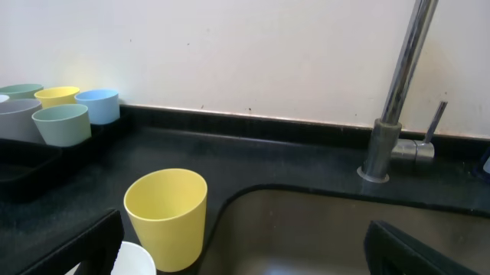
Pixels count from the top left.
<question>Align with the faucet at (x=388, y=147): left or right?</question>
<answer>Right, as far as I can tell.</answer>
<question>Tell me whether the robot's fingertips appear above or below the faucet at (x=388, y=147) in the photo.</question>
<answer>The robot's fingertips appear below the faucet at (x=388, y=147) in the photo.</answer>
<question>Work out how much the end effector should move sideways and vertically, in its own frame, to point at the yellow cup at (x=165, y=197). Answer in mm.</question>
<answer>You'd move 89 millimeters to the left and 112 millimeters down.</answer>
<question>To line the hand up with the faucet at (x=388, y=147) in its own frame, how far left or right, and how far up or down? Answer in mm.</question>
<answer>The sideways and vertical offset from the gripper's axis to the faucet at (x=388, y=147) is 213 millimeters to the right and 115 millimeters down.</answer>
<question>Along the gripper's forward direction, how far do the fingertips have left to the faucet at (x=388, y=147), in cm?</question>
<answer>25.6 centimeters from the fingertips.</answer>
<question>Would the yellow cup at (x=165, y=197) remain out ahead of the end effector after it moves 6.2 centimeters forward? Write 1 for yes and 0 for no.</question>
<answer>1</answer>
